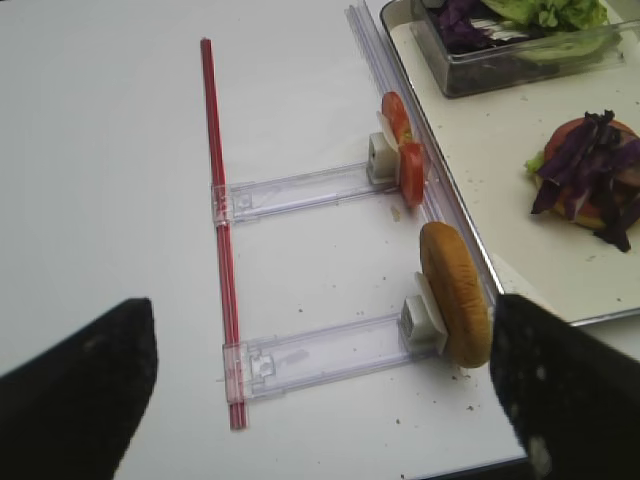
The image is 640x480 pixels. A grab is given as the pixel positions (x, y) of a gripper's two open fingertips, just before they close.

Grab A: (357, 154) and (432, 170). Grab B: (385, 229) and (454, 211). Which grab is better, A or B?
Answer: A

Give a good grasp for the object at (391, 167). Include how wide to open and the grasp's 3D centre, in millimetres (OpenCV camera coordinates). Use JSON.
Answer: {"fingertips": [[361, 164], [426, 149]], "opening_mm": 52, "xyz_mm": [57, -47, 383]}

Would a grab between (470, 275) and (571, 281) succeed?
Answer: No

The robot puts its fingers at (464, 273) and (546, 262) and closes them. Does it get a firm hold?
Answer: No

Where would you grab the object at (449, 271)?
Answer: [[403, 289], [501, 288]]

